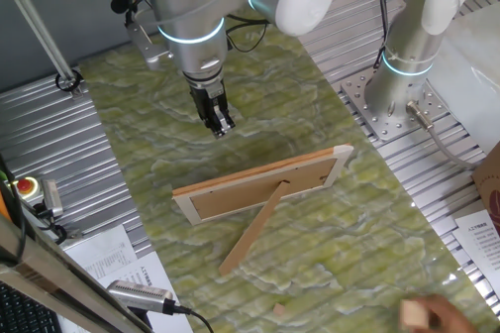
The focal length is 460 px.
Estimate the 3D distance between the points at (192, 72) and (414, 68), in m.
0.560
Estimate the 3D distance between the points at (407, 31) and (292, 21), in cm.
45.0
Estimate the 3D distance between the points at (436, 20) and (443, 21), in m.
0.027
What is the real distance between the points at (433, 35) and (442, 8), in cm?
8.5
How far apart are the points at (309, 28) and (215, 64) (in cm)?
17.4
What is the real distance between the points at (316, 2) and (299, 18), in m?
0.032
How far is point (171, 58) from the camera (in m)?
0.736
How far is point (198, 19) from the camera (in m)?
0.647
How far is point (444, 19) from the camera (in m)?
0.946
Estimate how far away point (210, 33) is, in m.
0.681
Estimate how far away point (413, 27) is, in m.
0.970
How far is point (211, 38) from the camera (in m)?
0.693
